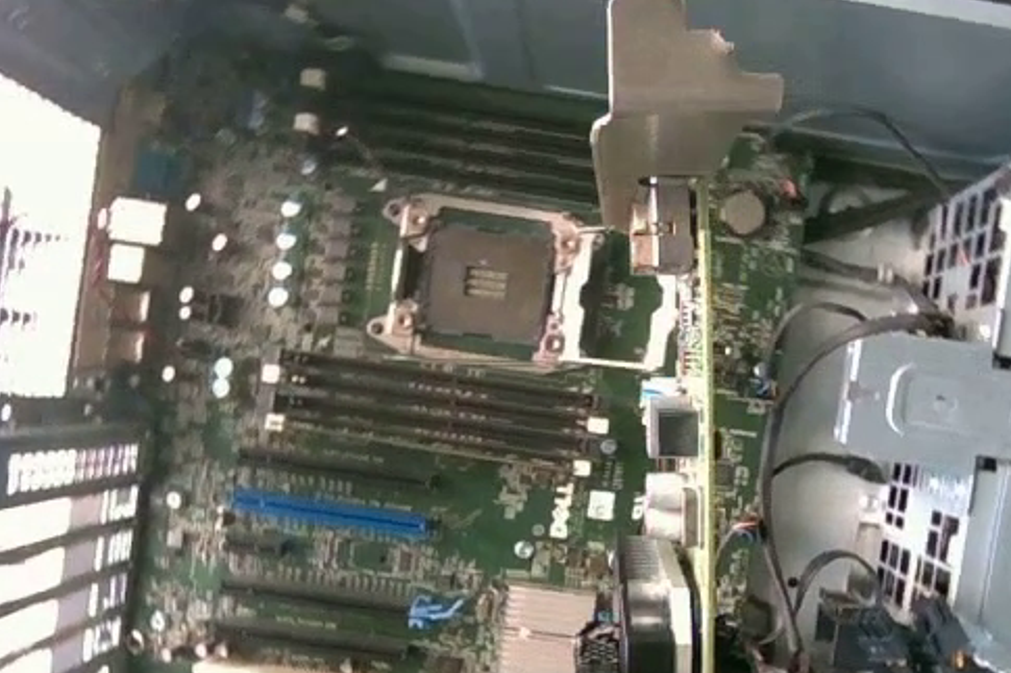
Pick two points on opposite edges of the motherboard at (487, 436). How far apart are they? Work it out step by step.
Real span ≈ 29.1 cm
Edge pixels: (140, 377), (756, 483)
Span in pixels = sqrt((756 - 140)^2 + (483 - 377)^2) = 625 px
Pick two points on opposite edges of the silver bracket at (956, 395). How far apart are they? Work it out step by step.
Real span ≈ 4.8 cm
Edge pixels: (946, 468), (964, 342)
Span in pixels = sqrt((964 - 946)^2 + (468 - 342)^2) = 127 px
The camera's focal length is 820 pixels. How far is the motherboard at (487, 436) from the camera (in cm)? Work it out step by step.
Depth = focal length * real span / span in pixels = 820 * 29.1 / 625 = 38.2 cm
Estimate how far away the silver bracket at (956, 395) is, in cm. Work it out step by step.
Depth = focal length * real span / span in pixels = 820 * 4.8 / 127 = 31.0 cm
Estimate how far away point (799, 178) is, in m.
0.387
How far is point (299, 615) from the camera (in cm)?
38.5
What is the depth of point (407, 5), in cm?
31.5
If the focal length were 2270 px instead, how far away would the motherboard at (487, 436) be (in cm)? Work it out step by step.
Depth = focal length * real span / span in pixels = 2270 * 29.1 / 625 = 105.7 cm
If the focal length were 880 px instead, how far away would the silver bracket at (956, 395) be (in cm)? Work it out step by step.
Depth = focal length * real span / span in pixels = 880 * 4.8 / 127 = 33.3 cm
